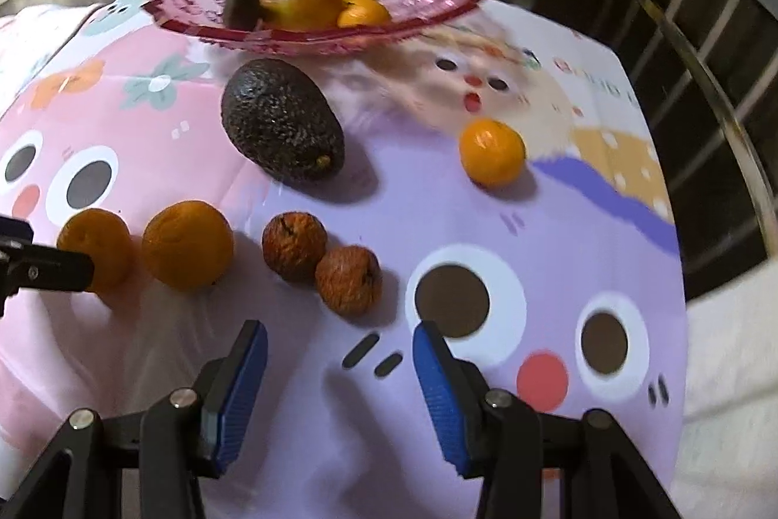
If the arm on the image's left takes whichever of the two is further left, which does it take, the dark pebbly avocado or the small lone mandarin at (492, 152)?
the dark pebbly avocado
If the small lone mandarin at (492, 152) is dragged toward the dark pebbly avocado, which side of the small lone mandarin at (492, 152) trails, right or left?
right
